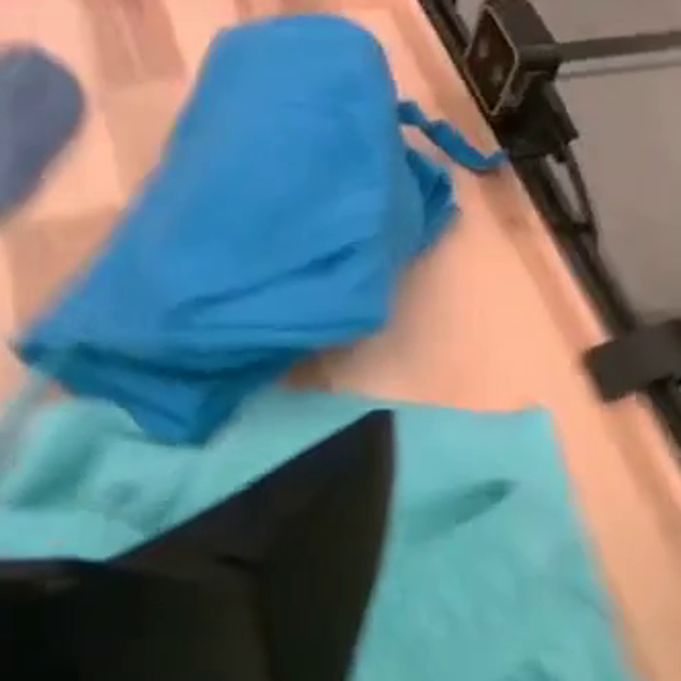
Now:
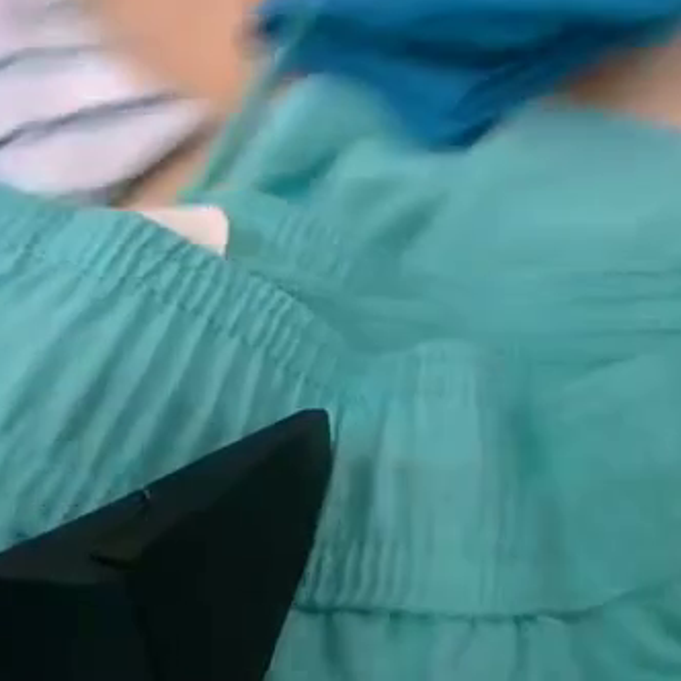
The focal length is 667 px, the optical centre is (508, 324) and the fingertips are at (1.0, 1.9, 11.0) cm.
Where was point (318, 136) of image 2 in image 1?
[74, 446]
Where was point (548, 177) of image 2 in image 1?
[268, 459]
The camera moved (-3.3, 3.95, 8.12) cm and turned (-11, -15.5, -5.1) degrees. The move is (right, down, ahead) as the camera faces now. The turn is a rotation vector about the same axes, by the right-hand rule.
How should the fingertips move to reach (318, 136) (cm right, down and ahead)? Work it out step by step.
In image 1: (74, 446)
Lens distortion: small
With the camera's turn undone = (74, 446) rotated by (11, 15.5, 5.1) degrees = (298, 283)
Disparity in y = 283 - 136 = 147 px
Pixels from centre = 283 - 324 = -41 px
Depth = (focal length * move down - pixels from centre * move ahead) / disparity = (667 * 3.95 - (-41) * 8.12) / 147 = (2634.65 - (-332.92)) / 147 = 2967.57 / 147 = 20.2 cm
Right of the camera = (x - centre x) * depth / focal length = (318 - 508) * 20.2 / 667 = -5.8 cm
Down from the camera = (y - centre y) * depth / focal length = (136 - 324) * 20.2 / 667 = -5.7 cm
Offset = (right, down, depth) - fingertips = (-5.8, -5.7, 20.2) - (1.0, 1.9, 11.0) = (-6.8, -7.6, 9.2) cm
Would the fingertips close on that exact spot? no
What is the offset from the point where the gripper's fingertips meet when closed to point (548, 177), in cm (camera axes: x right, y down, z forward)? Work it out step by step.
In image 1: (268, 459)
Lens distortion: small
With the camera's turn undone = (268, 459) rotated by (11, 15.5, 5.1) degrees = (456, 312)
Disparity in y = 312 - 177 = 135 px
Pixels from centre = 312 - 324 = -12 px
Depth = (focal length * move down - pixels from centre * move ahead) / disparity = (667 * 3.95 - (-12) * 8.12) / 135 = (2634.65 - (-97.44)) / 135 = 2732.09 / 135 = 20.2 cm
Right of the camera = (x - centre x) * depth / focal length = (548 - 508) * 20.2 / 667 = 1.2 cm
Down from the camera = (y - centre y) * depth / focal length = (177 - 324) * 20.2 / 667 = -4.5 cm
Offset = (right, down, depth) - fingertips = (1.2, -4.5, 20.2) - (1.0, 1.9, 11.0) = (0.2, -6.4, 9.2) cm
Would the fingertips close on that exact spot? no
